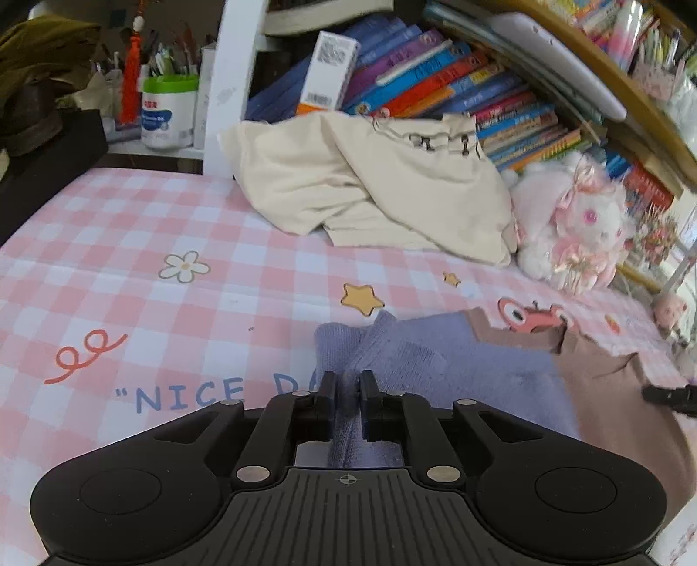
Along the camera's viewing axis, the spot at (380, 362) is 17.4 cm out.
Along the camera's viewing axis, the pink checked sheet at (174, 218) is 25.9 cm out.
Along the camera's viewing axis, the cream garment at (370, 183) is 30.7 cm out.
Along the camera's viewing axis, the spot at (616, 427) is 18.1 cm out.
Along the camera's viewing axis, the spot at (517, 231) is 35.5 cm out.
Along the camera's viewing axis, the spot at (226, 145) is 27.9 cm out.
